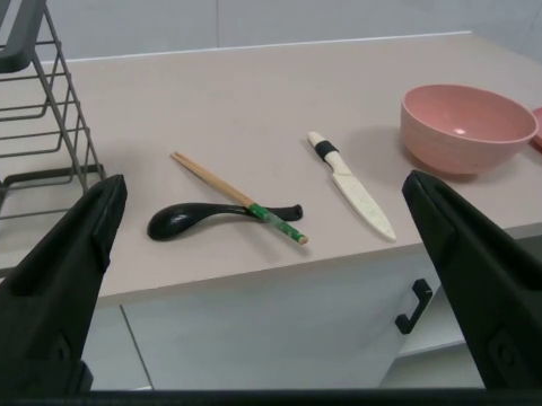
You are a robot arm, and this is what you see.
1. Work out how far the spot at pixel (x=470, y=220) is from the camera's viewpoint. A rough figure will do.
Approximately 10 cm
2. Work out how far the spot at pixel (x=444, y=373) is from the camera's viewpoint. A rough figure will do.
Approximately 91 cm
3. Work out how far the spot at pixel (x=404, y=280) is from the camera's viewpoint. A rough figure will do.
Approximately 46 cm
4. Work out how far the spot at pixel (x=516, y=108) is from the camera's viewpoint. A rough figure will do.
Approximately 47 cm
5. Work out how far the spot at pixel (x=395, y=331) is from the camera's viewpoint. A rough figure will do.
Approximately 56 cm
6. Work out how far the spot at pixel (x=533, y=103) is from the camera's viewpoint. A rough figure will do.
Approximately 66 cm
